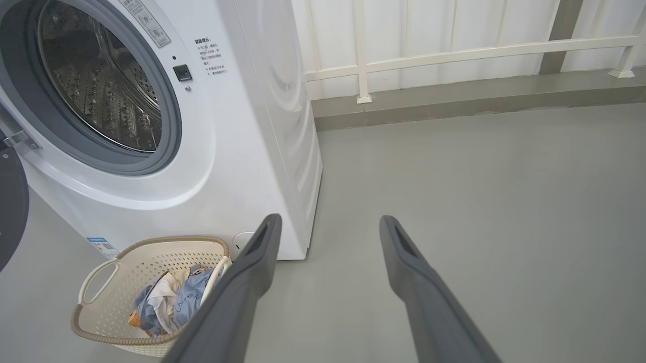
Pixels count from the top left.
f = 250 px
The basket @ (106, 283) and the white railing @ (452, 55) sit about 138 cm from each other.
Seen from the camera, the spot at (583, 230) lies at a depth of 55 cm.
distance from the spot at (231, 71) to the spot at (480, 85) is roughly 122 cm
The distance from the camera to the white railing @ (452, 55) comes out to 106 cm.
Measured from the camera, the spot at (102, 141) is 52 cm away.
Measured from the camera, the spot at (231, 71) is 34 cm away.
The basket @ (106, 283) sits 51 cm from the camera.
